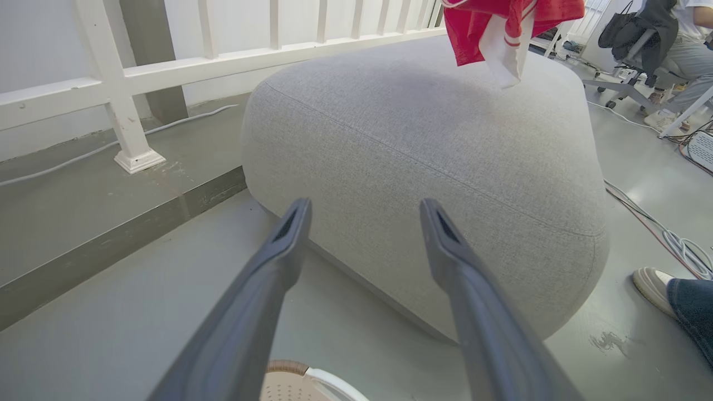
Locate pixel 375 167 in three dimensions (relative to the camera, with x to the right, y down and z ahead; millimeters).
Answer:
(25, -29, 334)

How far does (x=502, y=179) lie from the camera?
0.301m

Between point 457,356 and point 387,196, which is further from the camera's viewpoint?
point 457,356

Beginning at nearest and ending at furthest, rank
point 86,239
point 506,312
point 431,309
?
point 506,312, point 431,309, point 86,239

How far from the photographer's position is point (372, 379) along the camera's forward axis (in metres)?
0.414

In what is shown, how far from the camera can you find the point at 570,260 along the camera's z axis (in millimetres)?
274

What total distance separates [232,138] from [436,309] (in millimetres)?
625

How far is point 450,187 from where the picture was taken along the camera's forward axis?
0.305 metres

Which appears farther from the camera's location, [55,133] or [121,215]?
[55,133]

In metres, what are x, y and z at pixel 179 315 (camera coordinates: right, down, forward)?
(-0.285, 0.201, 0.429)

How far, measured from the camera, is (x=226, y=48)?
2.763 feet

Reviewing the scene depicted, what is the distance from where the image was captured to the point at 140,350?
1.249ft

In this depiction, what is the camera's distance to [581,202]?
0.955ft

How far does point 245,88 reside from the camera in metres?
0.948

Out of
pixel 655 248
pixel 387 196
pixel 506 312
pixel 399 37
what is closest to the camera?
pixel 506 312

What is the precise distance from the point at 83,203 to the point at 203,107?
441 millimetres

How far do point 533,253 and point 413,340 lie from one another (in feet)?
0.943

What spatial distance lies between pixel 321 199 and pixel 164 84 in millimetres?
429

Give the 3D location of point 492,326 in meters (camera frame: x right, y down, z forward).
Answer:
(0.032, 0.032, 0.062)

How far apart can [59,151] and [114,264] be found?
315mm

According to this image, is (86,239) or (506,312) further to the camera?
(86,239)

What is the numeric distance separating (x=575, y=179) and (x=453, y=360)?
0.349 meters

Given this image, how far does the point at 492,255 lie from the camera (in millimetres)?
294
